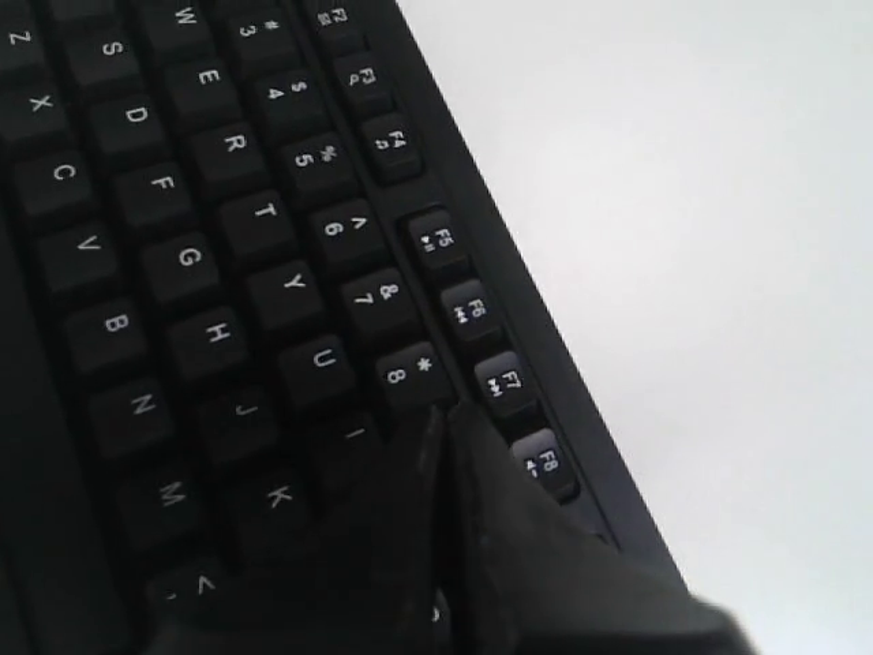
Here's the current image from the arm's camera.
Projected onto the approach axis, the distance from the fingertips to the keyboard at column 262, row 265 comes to 48 mm.
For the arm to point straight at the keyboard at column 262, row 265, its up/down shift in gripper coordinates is 27 mm up.
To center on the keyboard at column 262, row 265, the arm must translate left.
